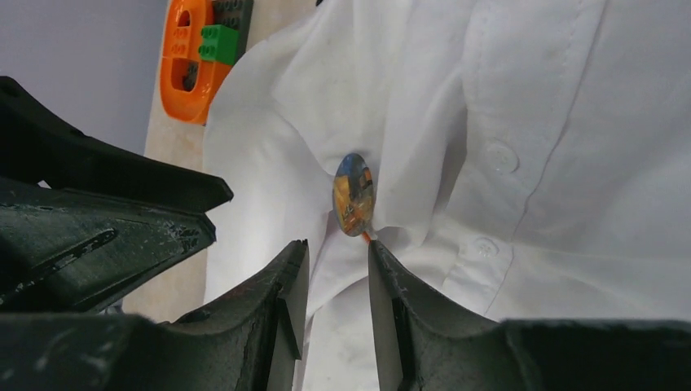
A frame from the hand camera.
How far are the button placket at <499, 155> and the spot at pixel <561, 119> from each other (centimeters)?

2.3

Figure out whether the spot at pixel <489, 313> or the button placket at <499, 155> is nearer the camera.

button placket at <499, 155>

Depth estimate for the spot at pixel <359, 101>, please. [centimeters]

16.1

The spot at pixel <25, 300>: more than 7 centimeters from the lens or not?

yes

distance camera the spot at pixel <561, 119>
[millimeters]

89

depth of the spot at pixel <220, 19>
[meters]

0.342

